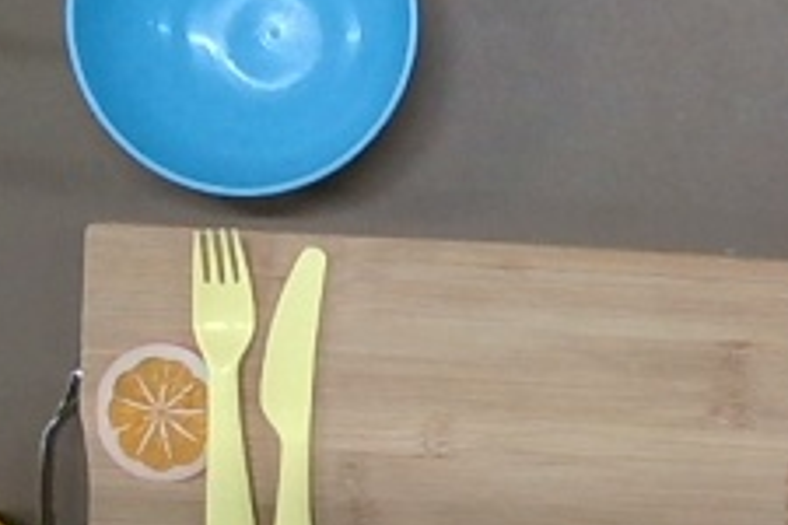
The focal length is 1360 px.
A hand reaching in from which edge of the photo is more likely to knock the wooden cutting board at <586, 467>, left or right?
Right

Between saying the orange at <152, 407> is on the photo's right and saying it is on the photo's left, which is the mistake, the second or the first?
The first

To centre the wooden cutting board at <586, 467>, which direction would be productive to pan, left or right?
Right

